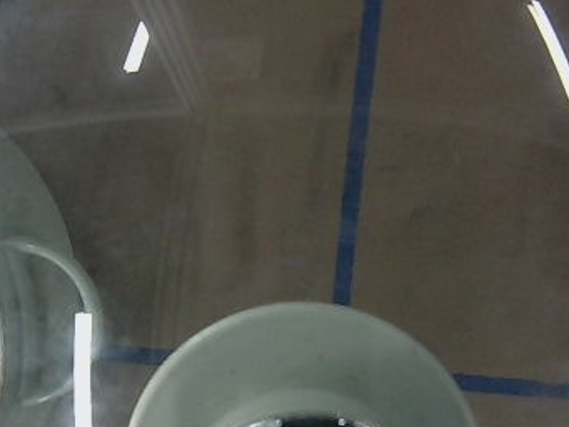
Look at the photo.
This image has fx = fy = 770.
Input: Which lies at the greater depth: the spot at [214, 406] or the spot at [422, 157]?
Output: The spot at [422, 157]
Input: Need to know if the spot at [397, 137] is further from the camera than the spot at [321, 346].
Output: Yep
Input: Are the camera and the spot at [327, 94] more than 64cm apart?
Output: Nope
Input: Checking: how far is the spot at [387, 251] from my camera right now?
Output: Roughly 42.0cm
Input: Camera-to-spot at [506, 382] range?
Output: Roughly 43.4cm
Input: Could you work out the distance between the spot at [321, 346] and the spot at [422, 157]?
Output: Roughly 25.9cm
Input: What's the spatial distance between the spot at [387, 251] and the spot at [506, 382]?
Output: Roughly 10.2cm
